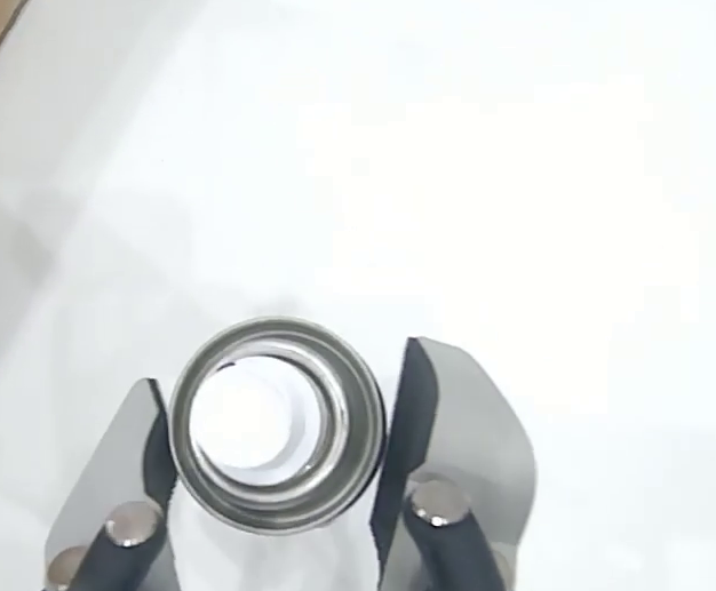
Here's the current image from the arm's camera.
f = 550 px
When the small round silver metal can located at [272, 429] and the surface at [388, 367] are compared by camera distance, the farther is the surface at [388, 367].
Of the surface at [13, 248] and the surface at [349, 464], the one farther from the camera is the surface at [13, 248].
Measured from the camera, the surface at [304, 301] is 20.5 cm away.
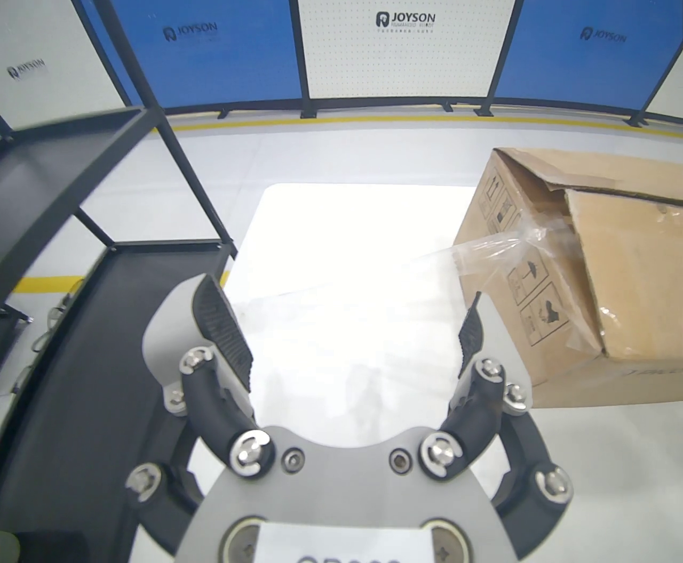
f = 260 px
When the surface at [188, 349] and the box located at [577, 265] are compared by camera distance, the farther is the box located at [577, 265].
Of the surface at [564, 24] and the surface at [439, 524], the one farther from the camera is the surface at [564, 24].
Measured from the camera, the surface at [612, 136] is 182.4 cm away.
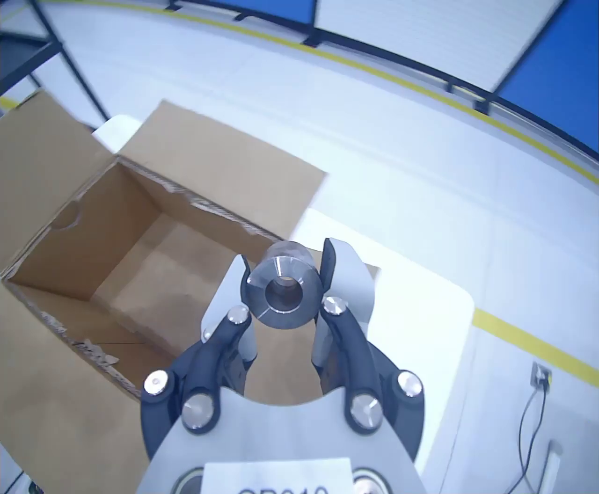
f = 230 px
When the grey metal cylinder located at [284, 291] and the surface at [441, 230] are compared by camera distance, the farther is the surface at [441, 230].
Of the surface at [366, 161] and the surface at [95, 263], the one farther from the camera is the surface at [366, 161].
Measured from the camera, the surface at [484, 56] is 139.3 cm away.
